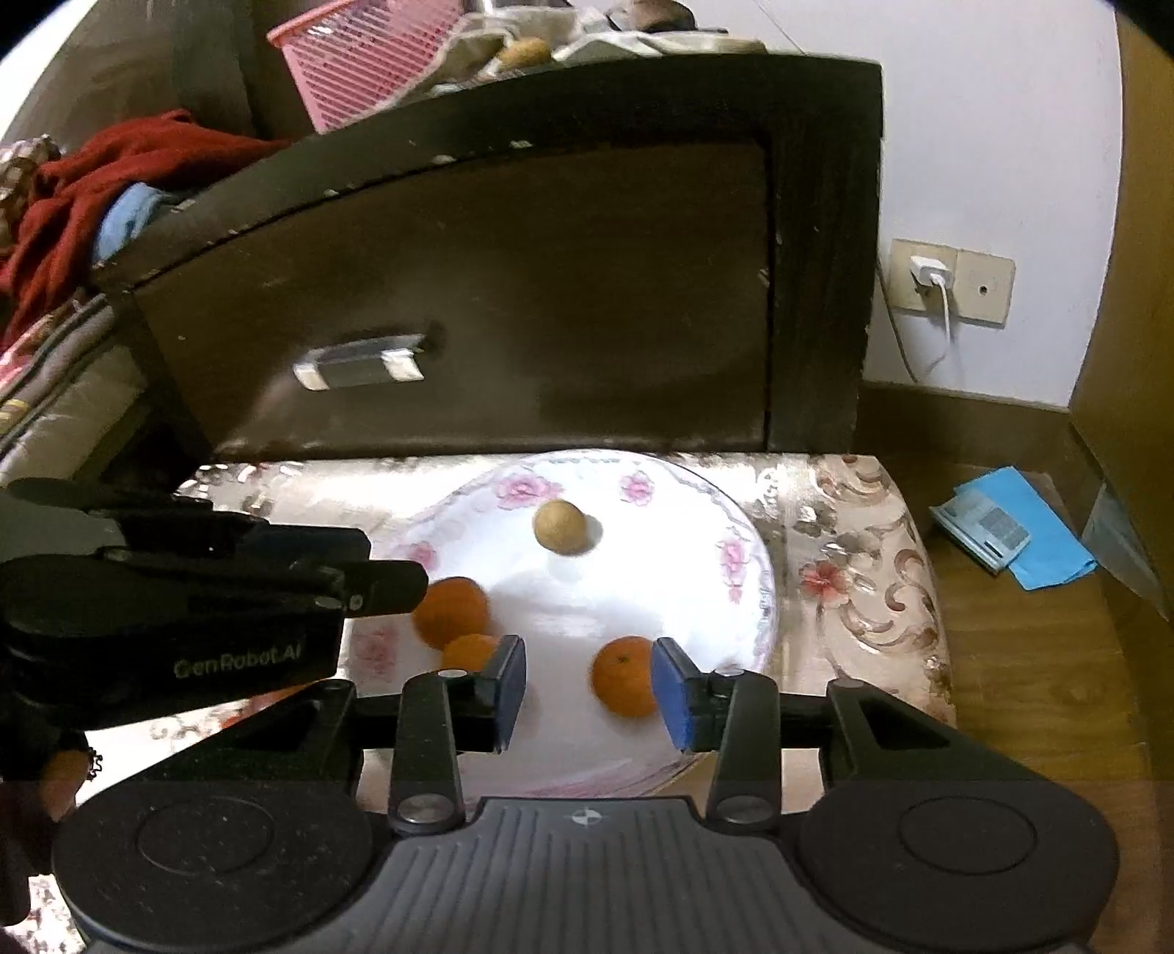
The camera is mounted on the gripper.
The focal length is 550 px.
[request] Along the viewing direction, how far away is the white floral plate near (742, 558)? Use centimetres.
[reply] 21.7 centimetres
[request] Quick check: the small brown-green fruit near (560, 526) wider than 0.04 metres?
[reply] nope
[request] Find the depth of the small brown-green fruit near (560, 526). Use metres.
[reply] 0.253 metres
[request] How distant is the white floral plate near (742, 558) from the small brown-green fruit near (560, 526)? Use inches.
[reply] 3.4 inches
